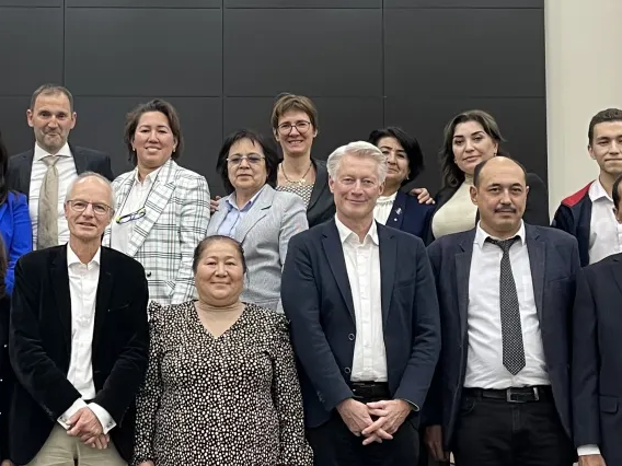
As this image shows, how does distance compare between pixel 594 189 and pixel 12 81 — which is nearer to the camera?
pixel 594 189

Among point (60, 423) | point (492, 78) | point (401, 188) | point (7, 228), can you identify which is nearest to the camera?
point (60, 423)

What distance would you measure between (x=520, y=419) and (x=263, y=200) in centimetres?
118

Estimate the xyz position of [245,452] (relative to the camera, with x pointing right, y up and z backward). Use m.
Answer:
(-0.19, -0.63, -3.40)

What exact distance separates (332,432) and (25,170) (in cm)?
160

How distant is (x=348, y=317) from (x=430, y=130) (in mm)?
3153

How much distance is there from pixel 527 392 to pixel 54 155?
1880 millimetres

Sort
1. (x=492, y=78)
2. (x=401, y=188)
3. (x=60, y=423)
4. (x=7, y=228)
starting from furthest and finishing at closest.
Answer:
(x=492, y=78) > (x=401, y=188) > (x=7, y=228) > (x=60, y=423)

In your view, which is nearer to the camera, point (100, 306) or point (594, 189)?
point (100, 306)

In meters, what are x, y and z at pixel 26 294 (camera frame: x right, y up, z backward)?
(-0.84, -0.18, -3.40)

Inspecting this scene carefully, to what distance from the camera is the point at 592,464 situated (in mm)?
3633

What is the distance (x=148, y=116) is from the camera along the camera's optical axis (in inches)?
162

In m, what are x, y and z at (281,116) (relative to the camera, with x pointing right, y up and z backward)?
(-0.11, 0.44, -4.46)

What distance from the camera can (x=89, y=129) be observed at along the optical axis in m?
6.24

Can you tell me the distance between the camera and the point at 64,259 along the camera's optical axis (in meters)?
3.47

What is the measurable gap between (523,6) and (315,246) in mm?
3495

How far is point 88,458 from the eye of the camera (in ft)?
11.2

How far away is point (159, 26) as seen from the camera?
638cm

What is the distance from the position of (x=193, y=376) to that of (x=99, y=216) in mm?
557

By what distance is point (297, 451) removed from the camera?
348 centimetres

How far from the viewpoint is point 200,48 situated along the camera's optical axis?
6414 millimetres

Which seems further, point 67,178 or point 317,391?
point 67,178

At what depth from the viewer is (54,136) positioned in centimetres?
425
